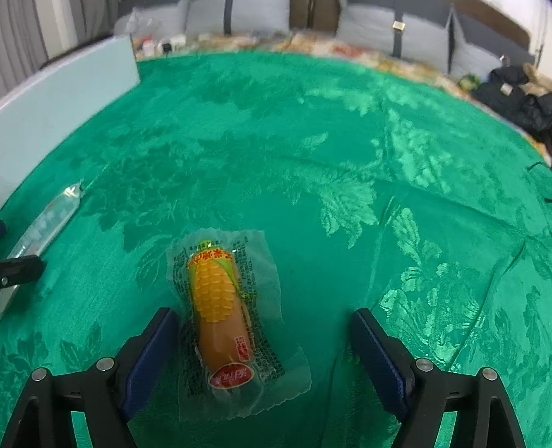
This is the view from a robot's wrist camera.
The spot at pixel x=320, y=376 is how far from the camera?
9.8 centimeters.
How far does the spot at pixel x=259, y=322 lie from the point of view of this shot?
11.5 centimeters.
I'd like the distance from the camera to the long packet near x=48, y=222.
13.5 centimeters.
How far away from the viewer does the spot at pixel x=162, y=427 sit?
7.7 centimeters.
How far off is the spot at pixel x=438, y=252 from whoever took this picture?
14.3 centimeters.
